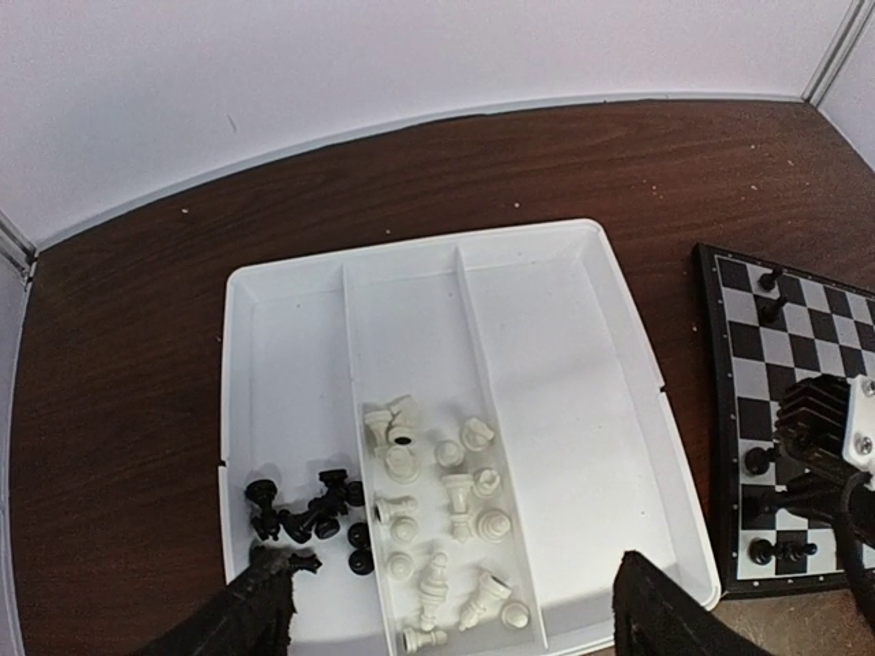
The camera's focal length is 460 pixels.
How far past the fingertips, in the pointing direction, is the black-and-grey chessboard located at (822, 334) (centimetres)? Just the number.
22.3

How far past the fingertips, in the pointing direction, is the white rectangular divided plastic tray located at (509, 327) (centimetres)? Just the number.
23.3

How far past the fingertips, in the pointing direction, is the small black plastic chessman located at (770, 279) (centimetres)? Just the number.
25.6

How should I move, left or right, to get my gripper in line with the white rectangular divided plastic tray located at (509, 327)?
right

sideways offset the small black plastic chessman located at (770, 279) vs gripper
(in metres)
0.268 right

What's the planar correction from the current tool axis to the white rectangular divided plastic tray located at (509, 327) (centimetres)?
3.8 right and 3.7 down

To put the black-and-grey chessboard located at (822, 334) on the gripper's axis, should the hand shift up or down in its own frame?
down

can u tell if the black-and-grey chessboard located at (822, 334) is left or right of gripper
right

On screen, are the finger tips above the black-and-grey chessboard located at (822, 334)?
no

